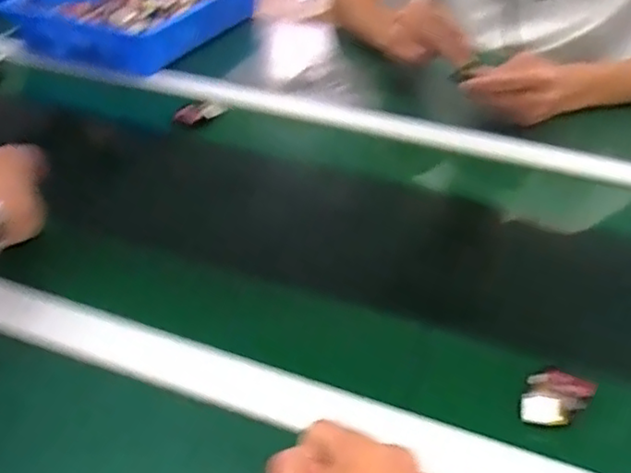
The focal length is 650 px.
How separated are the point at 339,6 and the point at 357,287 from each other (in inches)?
22.40

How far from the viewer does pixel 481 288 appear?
126.2 centimetres

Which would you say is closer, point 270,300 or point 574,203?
point 574,203

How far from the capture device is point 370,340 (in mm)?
1361

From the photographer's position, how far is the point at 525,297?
1.238m

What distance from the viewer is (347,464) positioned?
0.322 meters

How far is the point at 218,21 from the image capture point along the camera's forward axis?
0.972 metres

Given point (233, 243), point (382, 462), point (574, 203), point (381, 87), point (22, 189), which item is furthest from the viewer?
point (233, 243)

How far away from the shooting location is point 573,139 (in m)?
0.927

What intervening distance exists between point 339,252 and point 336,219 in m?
0.070

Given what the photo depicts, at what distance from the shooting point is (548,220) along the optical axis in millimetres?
1178

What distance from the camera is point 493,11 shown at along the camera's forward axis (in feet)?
3.243

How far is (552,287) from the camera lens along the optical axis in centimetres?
122.1

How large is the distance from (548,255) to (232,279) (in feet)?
1.953

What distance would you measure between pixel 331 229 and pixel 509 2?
1.782 ft

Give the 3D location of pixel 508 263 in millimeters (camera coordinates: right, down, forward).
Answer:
(354, 52, 1225)

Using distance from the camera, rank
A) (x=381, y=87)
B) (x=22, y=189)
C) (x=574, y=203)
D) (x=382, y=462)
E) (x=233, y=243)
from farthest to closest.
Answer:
(x=233, y=243), (x=574, y=203), (x=381, y=87), (x=22, y=189), (x=382, y=462)

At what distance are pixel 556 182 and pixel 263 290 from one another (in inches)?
22.97

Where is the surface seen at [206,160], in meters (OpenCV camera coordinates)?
(-0.208, -0.144, 1.223)

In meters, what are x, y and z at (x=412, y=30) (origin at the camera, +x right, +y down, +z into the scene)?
(0.113, -0.242, 0.790)

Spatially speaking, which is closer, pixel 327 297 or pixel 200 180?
pixel 200 180

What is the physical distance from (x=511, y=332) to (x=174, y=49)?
0.806 m

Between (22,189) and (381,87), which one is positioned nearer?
(22,189)
